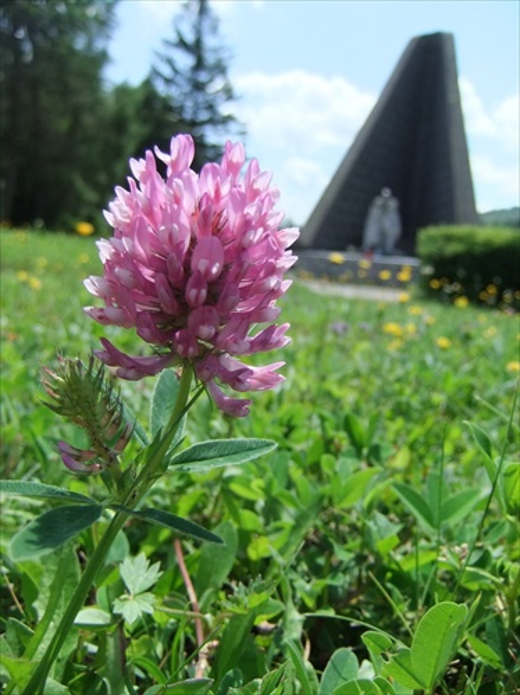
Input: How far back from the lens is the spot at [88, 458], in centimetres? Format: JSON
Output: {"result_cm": 15.7}
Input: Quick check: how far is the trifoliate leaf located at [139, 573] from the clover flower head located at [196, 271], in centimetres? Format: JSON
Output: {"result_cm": 6.3}
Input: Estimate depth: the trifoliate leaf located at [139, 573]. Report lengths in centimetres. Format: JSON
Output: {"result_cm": 19.1}
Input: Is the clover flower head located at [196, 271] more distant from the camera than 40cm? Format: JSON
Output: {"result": false}
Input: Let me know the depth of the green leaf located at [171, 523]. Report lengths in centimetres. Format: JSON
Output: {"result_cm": 15.0}
